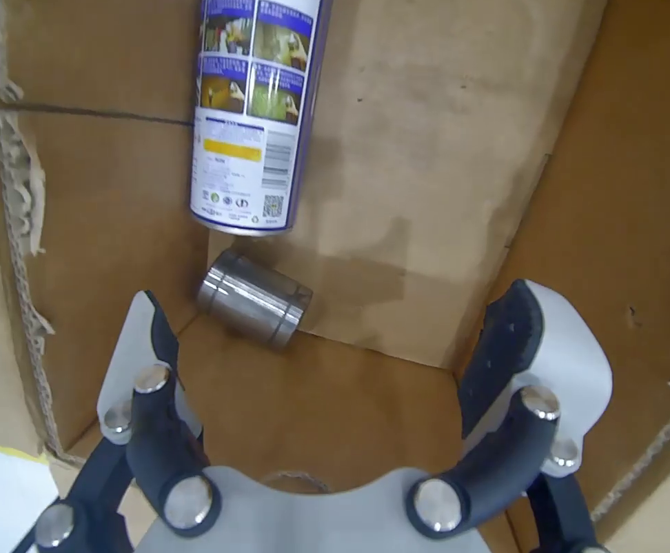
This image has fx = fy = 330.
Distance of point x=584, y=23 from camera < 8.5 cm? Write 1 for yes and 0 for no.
0
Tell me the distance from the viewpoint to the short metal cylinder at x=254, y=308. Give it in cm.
Approx. 21.4 cm.
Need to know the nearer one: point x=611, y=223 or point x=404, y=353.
Point x=611, y=223.
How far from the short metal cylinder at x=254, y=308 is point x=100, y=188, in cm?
Approx. 11.1 cm.
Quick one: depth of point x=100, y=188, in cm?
Approx. 13.0 cm.
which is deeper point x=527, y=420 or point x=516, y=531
Point x=516, y=531.
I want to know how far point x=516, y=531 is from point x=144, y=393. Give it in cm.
Approx. 18.7 cm.
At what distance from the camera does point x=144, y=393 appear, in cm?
Approx. 7.6 cm.
